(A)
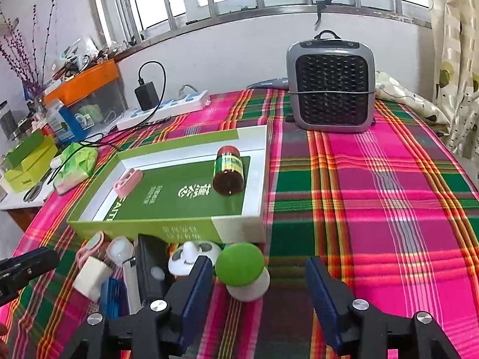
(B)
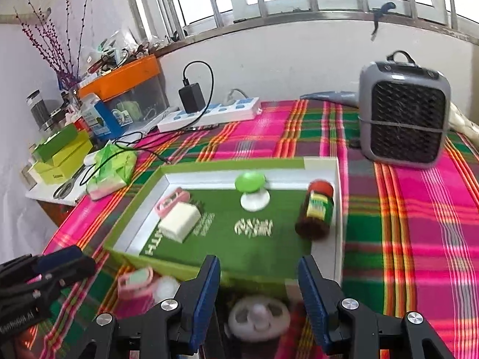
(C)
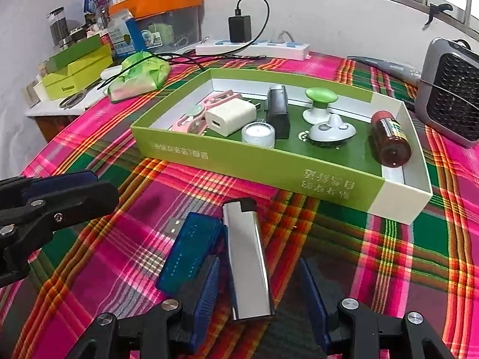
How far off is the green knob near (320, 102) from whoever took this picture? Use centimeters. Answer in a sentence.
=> The green knob near (320, 102) sits about 19.3 centimeters away.
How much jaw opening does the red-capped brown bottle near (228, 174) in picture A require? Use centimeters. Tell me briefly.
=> Around 2.9 centimeters across.
